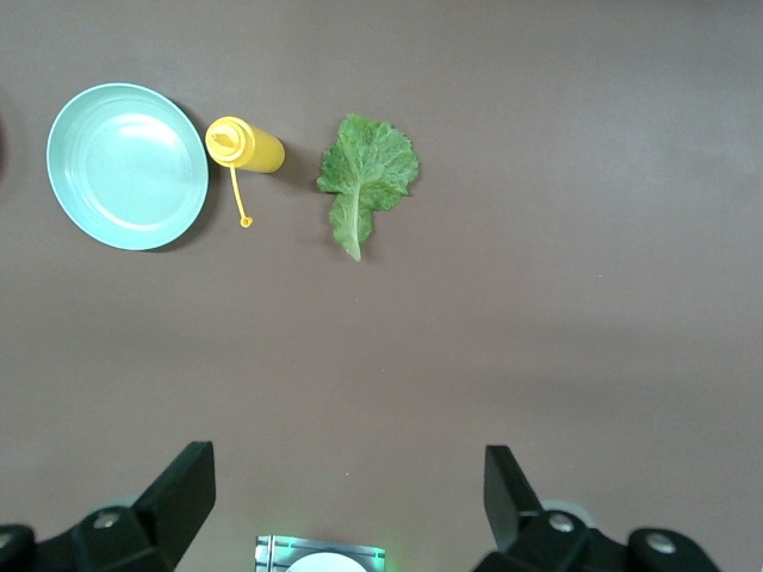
The mint-green plate at 128,173 reaches the leaf at 370,167 after moving, by the camera's directions, 31 centimeters to the right, 0 centimeters up and 2 centimeters back.
Carrying the leaf to the yellow squeeze bottle means a horizontal move to the left in the frame.
